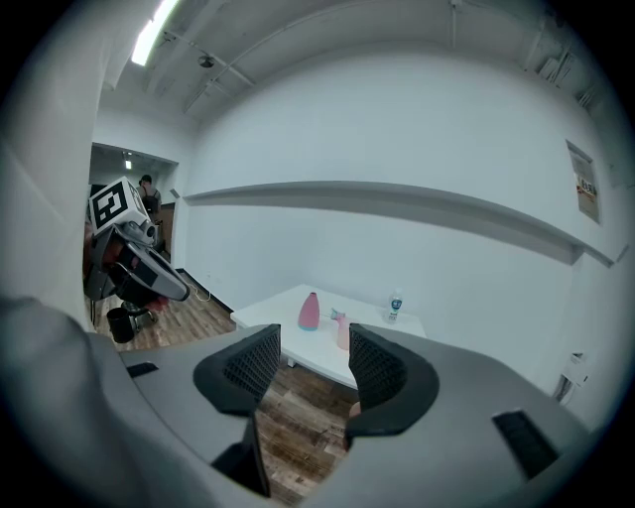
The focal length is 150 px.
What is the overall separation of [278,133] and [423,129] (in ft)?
3.696

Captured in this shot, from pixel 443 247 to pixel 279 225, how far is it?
1226 mm

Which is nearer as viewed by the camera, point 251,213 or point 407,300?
point 407,300

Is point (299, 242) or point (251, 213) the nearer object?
point (299, 242)

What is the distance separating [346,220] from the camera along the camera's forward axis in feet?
3.341

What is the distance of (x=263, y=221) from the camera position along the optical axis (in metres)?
1.387

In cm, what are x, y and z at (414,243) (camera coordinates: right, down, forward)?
(60.4, -4.9, 82.0)

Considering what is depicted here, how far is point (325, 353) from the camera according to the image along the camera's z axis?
17.67 inches

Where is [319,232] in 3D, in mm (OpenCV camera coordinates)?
(38, -142, 1113)

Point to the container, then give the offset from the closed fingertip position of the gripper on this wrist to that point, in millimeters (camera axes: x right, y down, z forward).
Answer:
(309, 313), offset (-16, 186, 455)

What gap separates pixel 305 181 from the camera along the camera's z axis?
989 millimetres

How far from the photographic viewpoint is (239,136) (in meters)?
1.395

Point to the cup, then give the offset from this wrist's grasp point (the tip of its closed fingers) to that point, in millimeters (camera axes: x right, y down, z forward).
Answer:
(343, 332), offset (106, 226, 369)

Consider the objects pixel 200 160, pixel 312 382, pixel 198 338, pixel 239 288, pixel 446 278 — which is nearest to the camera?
pixel 446 278

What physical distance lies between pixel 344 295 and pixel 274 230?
31.99 inches

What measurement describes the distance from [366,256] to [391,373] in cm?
94.4

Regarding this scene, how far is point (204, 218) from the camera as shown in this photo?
79.37 inches

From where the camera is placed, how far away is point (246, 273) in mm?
1511

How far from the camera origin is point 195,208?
2.223 m
